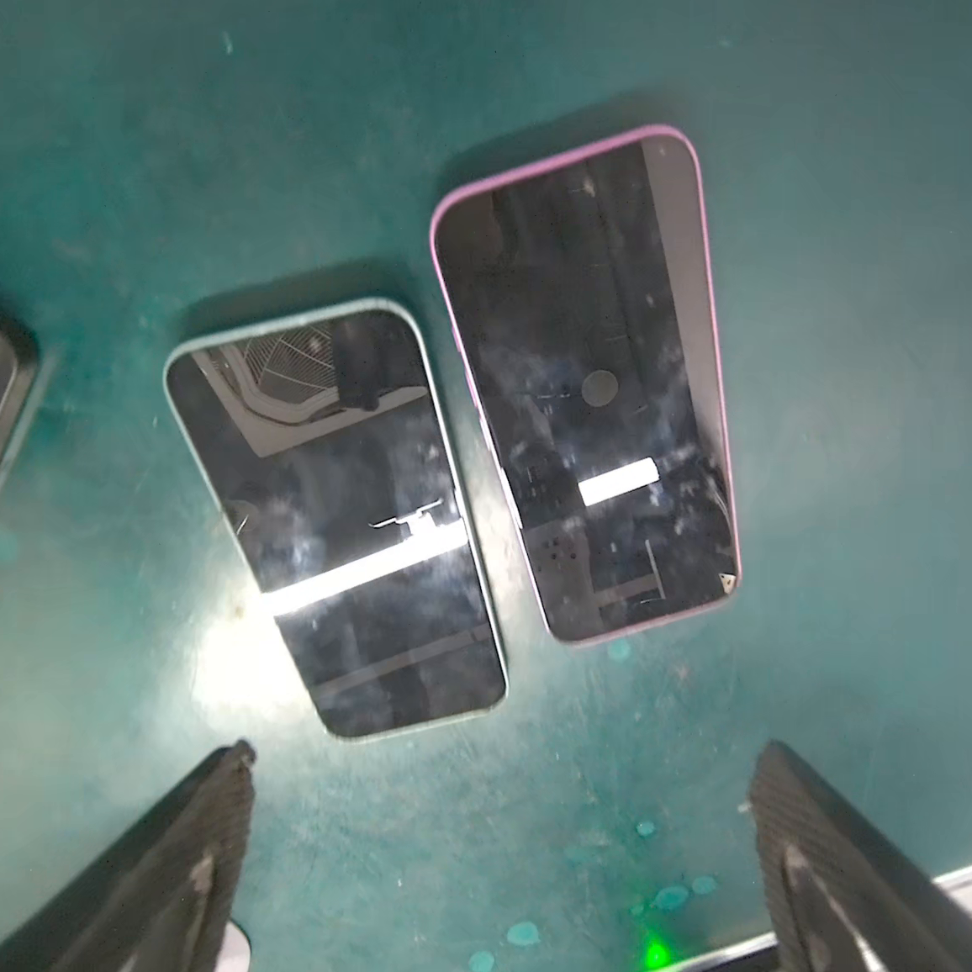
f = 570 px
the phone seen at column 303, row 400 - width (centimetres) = 7.2
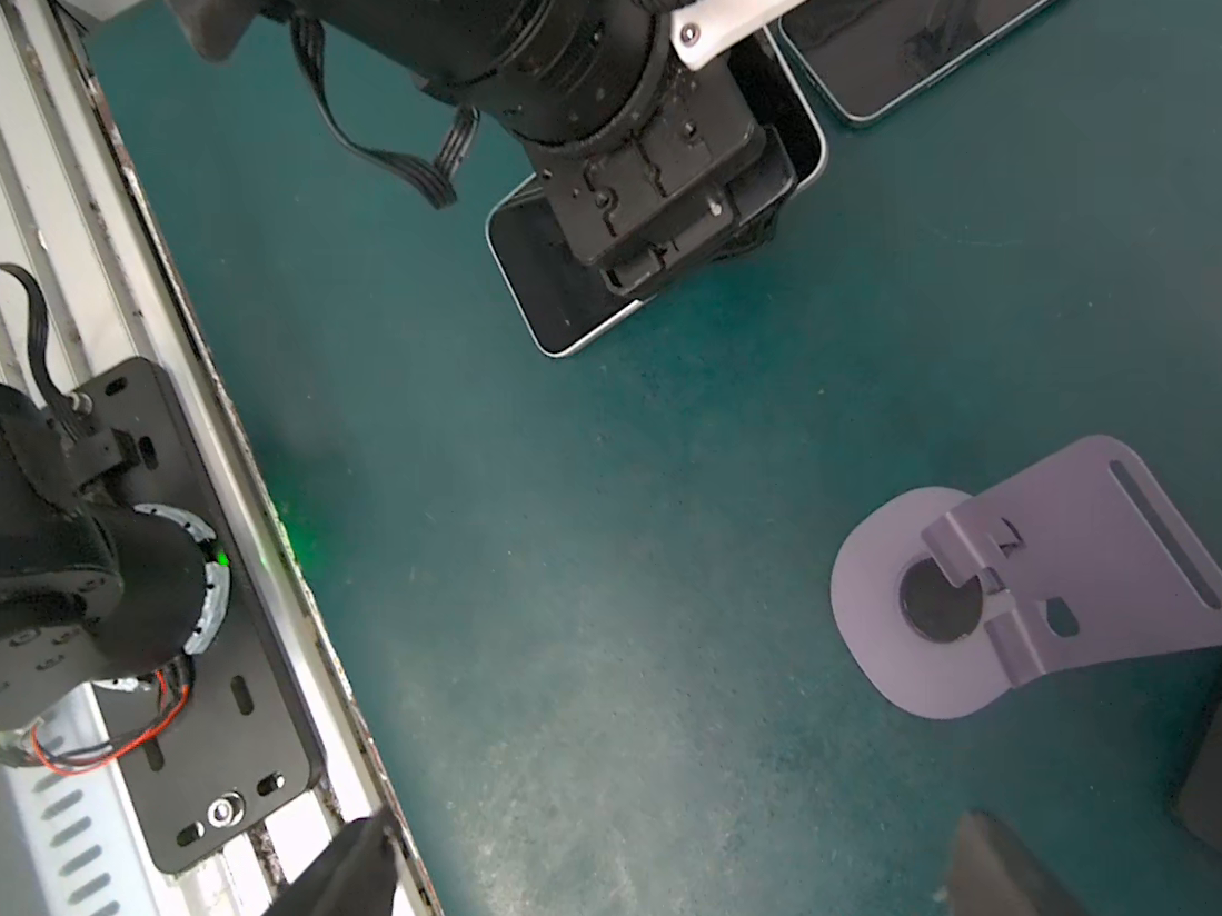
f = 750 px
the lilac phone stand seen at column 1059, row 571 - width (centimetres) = 6.4
